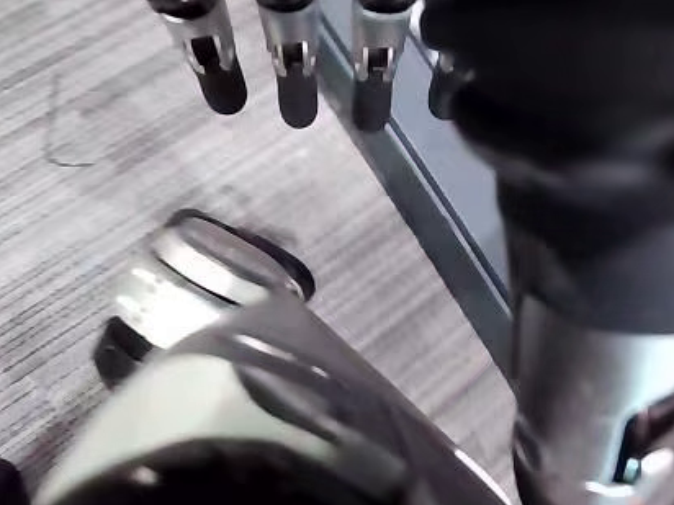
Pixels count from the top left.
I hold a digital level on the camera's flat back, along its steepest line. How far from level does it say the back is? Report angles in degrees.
11°

